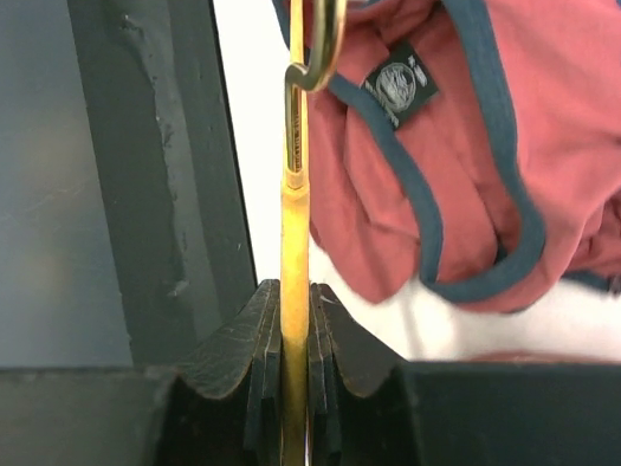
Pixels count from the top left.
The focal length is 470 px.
Can you see whether the surface at (245, 370) or the surface at (92, 141) is farther from the camera? Answer: The surface at (92, 141).
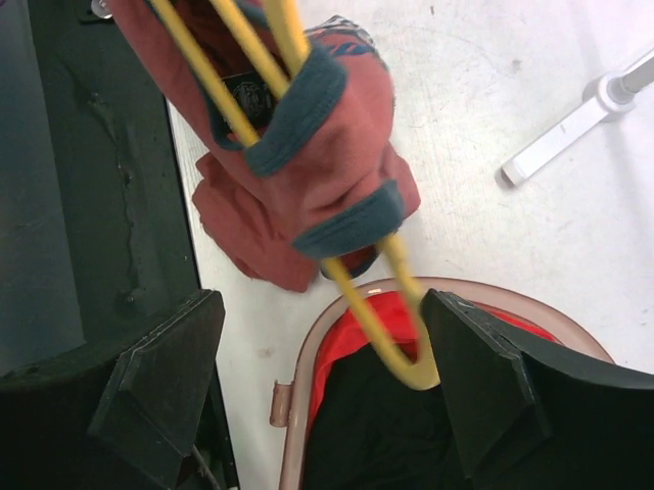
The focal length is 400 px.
Can you see whether the surface at (208, 259) or the surface at (296, 375) is farther from the camera? Answer: The surface at (208, 259).
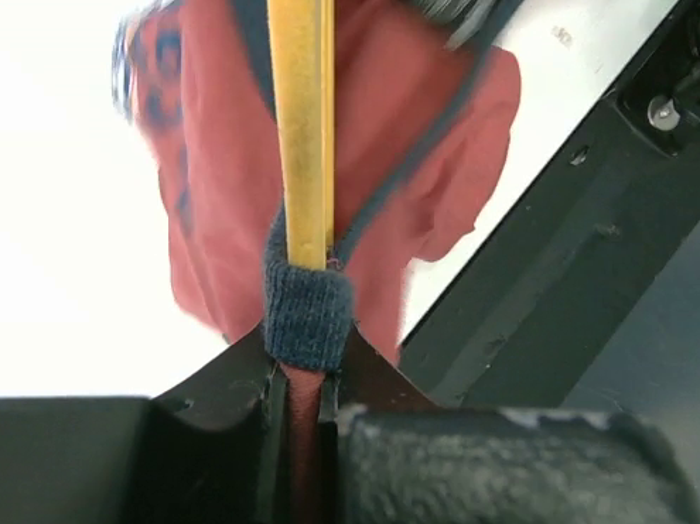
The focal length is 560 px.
Can you see whether the surface at (553, 349) or the surface at (130, 326) is farther from the camera? Answer: The surface at (553, 349).
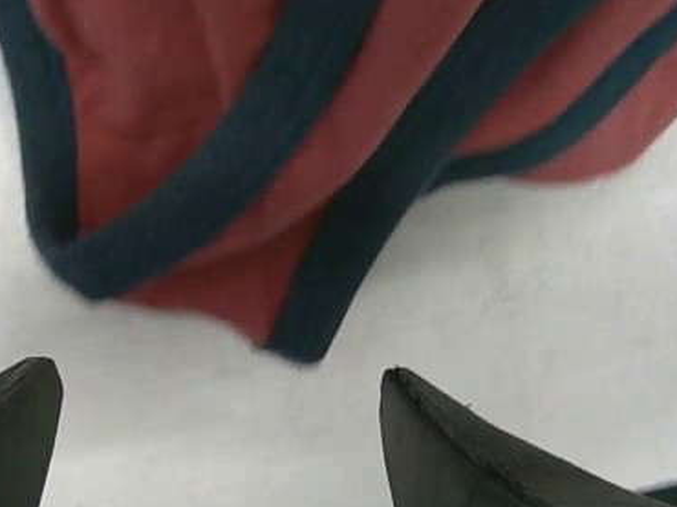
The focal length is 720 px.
Can you see whether the surface at (169, 94) or the surface at (538, 264) is farther from the camera? Answer: The surface at (538, 264).
